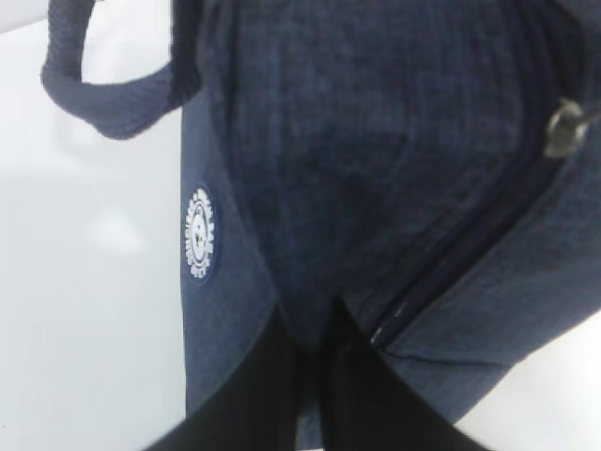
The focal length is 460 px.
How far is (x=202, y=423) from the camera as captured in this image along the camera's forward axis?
68 mm

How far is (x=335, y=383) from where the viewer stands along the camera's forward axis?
79mm

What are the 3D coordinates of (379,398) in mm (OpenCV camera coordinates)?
(13, 30, 74)

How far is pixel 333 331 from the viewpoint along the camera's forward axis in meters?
0.10

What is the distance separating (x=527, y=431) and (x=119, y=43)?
37.4 centimetres

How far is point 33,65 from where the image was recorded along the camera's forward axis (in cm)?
35.7

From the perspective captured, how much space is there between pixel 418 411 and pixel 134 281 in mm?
223

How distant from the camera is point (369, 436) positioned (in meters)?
0.06

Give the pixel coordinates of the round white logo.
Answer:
(199, 232)

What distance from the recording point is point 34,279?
0.870ft

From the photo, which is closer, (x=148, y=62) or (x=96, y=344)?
(x=96, y=344)

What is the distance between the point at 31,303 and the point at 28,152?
0.11m

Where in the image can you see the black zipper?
(450, 273)

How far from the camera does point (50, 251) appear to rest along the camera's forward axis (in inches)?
10.79

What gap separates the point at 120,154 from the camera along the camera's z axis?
12.22 inches

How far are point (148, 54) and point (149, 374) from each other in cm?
24.2

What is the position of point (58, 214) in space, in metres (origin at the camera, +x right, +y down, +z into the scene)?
(-0.149, 0.003, 0.287)

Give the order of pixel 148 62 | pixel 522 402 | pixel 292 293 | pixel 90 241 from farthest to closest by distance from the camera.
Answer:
1. pixel 148 62
2. pixel 90 241
3. pixel 522 402
4. pixel 292 293

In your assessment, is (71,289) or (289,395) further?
(71,289)
